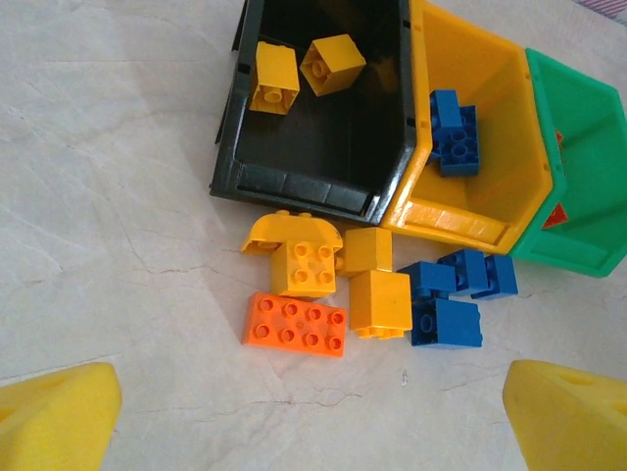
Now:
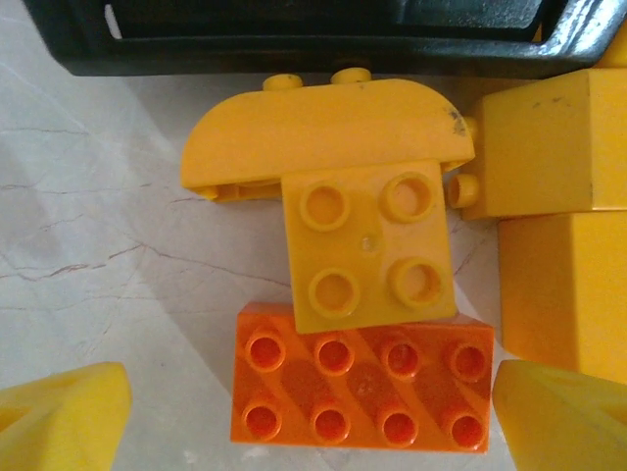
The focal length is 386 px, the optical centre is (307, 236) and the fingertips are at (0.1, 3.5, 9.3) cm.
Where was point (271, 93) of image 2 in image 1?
[281, 215]
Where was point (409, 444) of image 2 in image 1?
[315, 346]
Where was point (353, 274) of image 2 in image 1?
[307, 272]
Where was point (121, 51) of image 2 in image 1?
[233, 192]
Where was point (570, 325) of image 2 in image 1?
[369, 308]
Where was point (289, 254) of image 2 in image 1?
[288, 264]
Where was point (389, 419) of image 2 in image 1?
[309, 335]
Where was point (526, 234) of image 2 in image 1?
[358, 280]
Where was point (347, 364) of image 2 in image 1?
[296, 313]
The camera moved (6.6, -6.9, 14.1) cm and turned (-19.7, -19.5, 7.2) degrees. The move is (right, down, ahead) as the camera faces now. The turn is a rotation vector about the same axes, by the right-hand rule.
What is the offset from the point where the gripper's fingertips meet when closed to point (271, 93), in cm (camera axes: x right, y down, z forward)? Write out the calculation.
Same point in image 1: (281, 215)
Lens distortion: small
Without the rotation = (281, 215) rotated by (19.7, 19.5, -7.2) degrees = (408, 64)
Disparity in x = 408 - 271 = 137 px
Pixels from centre = 408 - 307 = 101 px
Depth = (focal length · move right - pixels from centre · move ahead) / disparity = (386 · 6.6 - 101 · 14.1) / 137 = (2547.6 - 1424.1) / 137 = 1123.5 / 137 = 8.2 cm
Right of the camera = (x - centre x) · depth / focal length = (271 - 307) · 8.2 / 386 = -0.8 cm
Down from the camera = (y - centre y) · depth / focal length = (93 - 236) · 8.2 / 386 = -3.0 cm
Offset = (right, down, depth) - fingertips = (-0.8, -3.0, 8.2) - (0.1, 3.5, 9.3) = (-0.9, -6.5, -1.1) cm
Between the fingers? no
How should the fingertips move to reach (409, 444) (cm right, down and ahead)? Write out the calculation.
Same point in image 1: (315, 346)
Lens distortion: small
Without the rotation = (315, 346) rotated by (19.7, 19.5, -7.2) degrees = (457, 202)
Disparity in y = 202 - 444 = -242 px
Pixels from centre = 202 - 236 = -34 px
Depth = (focal length · move down - pixels from centre · move ahead) / disparity = (386 · (-6.9) - (-34) · 14.1) / (-242) = (-2663.4 - (-479.4)) / (-242) = -2184 / (-242) = 9.0 cm
Right of the camera = (x - centre x) · depth / focal length = (409 - 307) · 9.0 / 386 = 2.4 cm
Down from the camera = (y - centre y) · depth / focal length = (444 - 236) · 9.0 / 386 = 4.8 cm
Offset = (right, down, depth) - fingertips = (2.4, 4.8, 9.0) - (0.1, 3.5, 9.3) = (2.3, 1.3, -0.3) cm
Between the fingers? maybe
